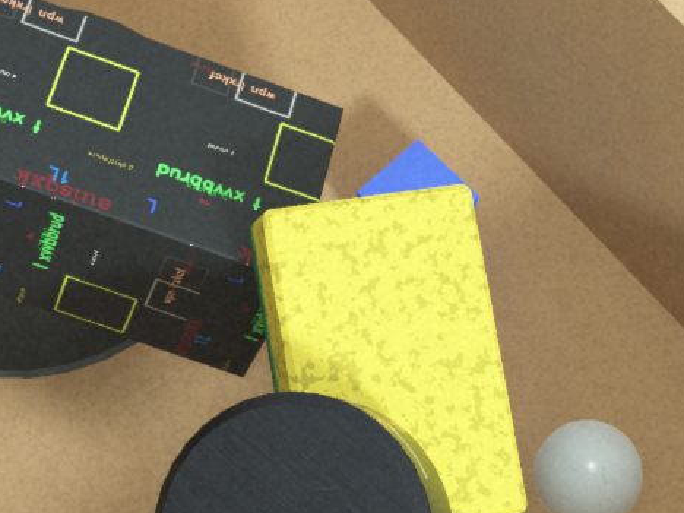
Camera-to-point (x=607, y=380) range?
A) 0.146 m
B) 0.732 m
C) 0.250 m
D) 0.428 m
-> B
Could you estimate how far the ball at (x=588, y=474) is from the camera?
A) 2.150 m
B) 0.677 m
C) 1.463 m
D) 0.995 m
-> B
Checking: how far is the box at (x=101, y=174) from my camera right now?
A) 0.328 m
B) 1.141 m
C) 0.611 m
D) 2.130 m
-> C
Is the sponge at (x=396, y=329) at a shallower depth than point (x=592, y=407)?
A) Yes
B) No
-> A
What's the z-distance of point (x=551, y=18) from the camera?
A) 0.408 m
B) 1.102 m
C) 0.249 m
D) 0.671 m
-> D
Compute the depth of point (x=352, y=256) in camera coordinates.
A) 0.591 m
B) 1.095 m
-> A
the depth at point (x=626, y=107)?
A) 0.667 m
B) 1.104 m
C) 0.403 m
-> A
